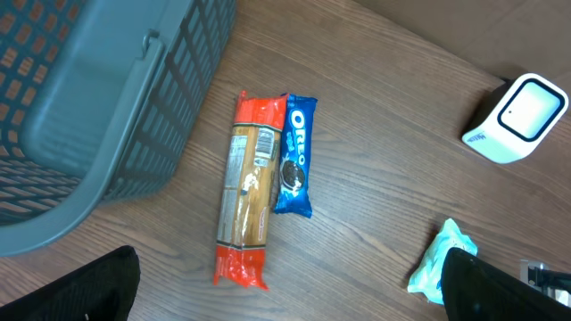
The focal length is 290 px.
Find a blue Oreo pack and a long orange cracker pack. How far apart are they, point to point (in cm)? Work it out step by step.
Blue Oreo pack: at (298, 126), depth ~ 45.2 cm
Long orange cracker pack: at (260, 111), depth ~ 44.3 cm
Difference in the image plane ~ 6.1 cm
Depth difference = 45.2 - 44.3 = 0.9 cm
Straight-line distance = sqrt(difference in the image plane**2 + depth difference**2) = sqrt(6.1**2 + 0.9**2) = 6.2 cm
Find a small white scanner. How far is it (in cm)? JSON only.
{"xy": [524, 107], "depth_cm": 44.7}
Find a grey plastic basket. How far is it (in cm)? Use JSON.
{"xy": [110, 61], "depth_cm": 47.2}
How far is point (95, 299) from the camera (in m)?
0.071
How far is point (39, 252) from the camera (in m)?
0.433
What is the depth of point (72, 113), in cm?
45.1
